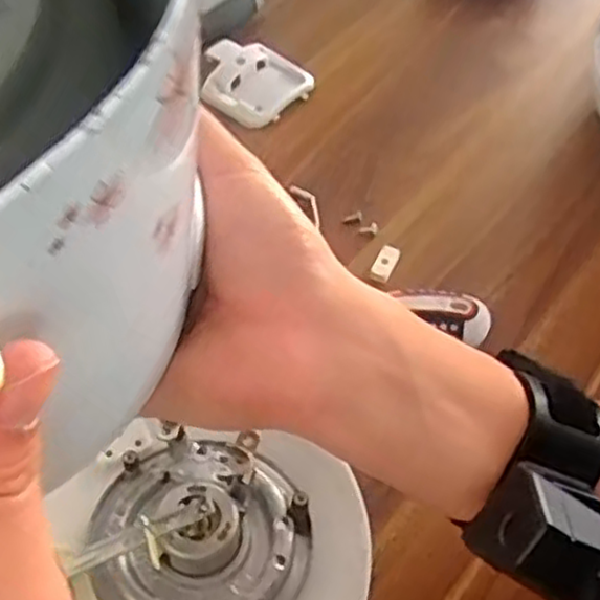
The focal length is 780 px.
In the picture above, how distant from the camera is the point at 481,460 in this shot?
0.903ft

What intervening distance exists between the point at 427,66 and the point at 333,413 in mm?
443

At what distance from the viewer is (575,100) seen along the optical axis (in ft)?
1.95

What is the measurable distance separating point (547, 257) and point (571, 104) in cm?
14.8

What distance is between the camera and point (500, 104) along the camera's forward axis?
0.62 metres

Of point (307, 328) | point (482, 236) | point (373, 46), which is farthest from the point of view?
point (373, 46)

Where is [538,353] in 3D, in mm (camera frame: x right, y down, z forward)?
(144, 33, 473)

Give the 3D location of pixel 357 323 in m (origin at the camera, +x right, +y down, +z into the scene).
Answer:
(0.019, 0.008, 0.263)

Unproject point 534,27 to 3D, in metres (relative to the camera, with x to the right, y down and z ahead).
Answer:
(0.194, -0.225, 0.664)

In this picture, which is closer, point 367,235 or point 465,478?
point 465,478

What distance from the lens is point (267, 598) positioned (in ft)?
1.17

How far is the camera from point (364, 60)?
63.3 centimetres

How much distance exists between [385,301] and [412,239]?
242 millimetres

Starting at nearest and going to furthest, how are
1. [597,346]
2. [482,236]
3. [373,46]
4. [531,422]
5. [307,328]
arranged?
[307,328], [531,422], [597,346], [482,236], [373,46]

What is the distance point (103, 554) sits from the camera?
0.35 meters

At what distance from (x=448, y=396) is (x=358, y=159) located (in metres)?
0.32

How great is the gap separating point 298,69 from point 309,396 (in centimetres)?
41.8

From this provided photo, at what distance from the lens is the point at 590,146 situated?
1.840 feet

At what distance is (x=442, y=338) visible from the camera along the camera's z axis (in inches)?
11.41

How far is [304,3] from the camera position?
2.476 feet

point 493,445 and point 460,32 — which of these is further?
point 460,32

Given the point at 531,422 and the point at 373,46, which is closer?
the point at 531,422

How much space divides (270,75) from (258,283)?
1.267 feet
